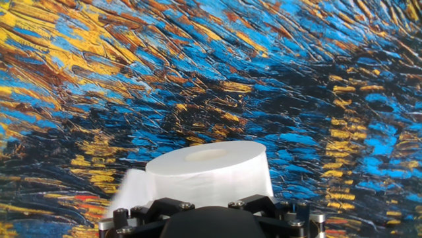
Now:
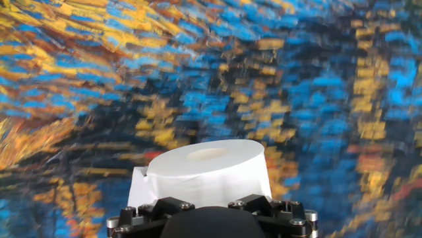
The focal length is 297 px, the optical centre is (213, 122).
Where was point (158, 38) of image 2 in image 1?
[110, 64]
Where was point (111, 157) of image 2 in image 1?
[39, 192]
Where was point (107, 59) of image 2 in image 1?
[48, 80]
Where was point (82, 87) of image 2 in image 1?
[15, 109]
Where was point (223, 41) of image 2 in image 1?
[185, 76]
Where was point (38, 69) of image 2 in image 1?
out of view
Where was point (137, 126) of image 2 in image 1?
[74, 160]
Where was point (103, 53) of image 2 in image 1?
[45, 73]
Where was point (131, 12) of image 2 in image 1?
[83, 32]
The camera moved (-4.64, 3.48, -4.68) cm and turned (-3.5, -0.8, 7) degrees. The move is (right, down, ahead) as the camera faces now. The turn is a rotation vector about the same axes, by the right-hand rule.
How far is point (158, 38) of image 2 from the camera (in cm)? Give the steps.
In image 1: (110, 64)
Lens distortion: small
Corrected for the turn = (110, 64) rotated by (3.5, 0.8, -7) degrees = (106, 58)
Shift in x = 106 - 158 = -52 px
Pixels from centre = 106 - 213 = -107 px
Depth = (focal length * move right - pixels from centre * move ahead) / shift = (297 * (-4.64) - (-107) * (-4.68)) / (-52) = (-1378.08 - 500.76) / (-52) = -1878.84 / (-52) = 36.1 cm
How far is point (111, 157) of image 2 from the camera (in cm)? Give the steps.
In image 1: (39, 192)
Lens distortion: small
Corrected for the turn = (39, 192) rotated by (3.5, 0.8, -7) degrees = (55, 193)
Shift in x = 55 - 111 = -56 px
Pixels from centre = 55 - 213 = -158 px
Depth = (focal length * move right - pixels from centre * move ahead) / shift = (297 * (-4.64) - (-158) * (-4.68)) / (-56) = (-1378.08 - 739.44) / (-56) = -2117.52 / (-56) = 37.8 cm
